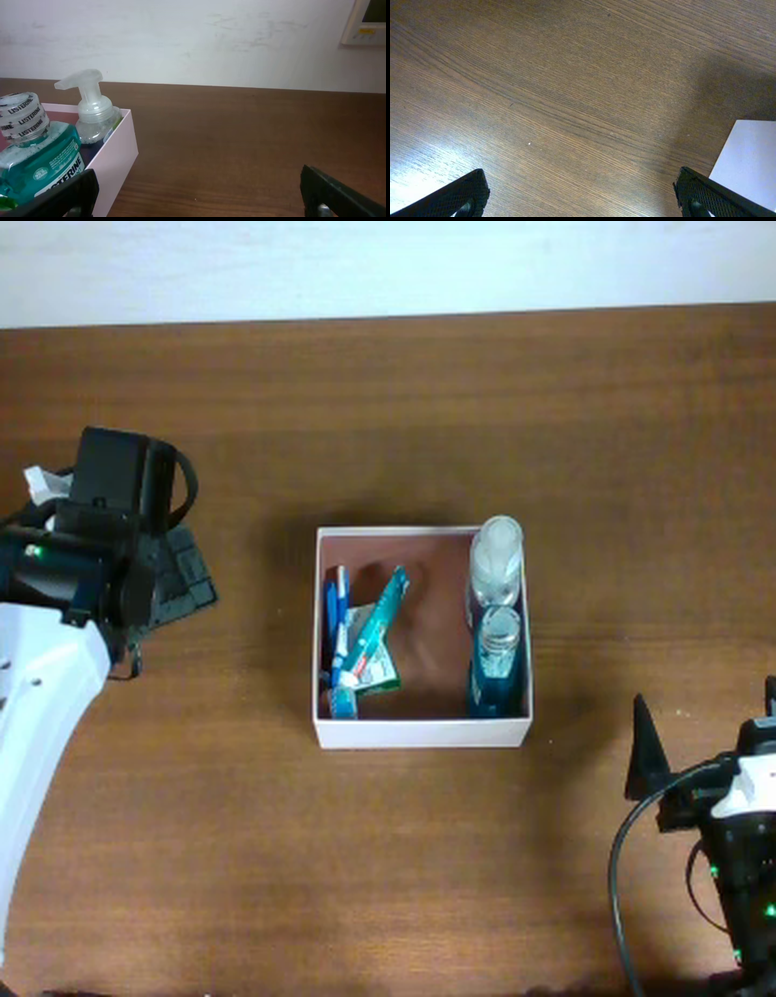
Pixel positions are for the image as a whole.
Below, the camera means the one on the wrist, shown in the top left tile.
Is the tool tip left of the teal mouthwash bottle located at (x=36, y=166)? no
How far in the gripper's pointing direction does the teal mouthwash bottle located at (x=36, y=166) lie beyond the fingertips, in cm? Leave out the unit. 5.6
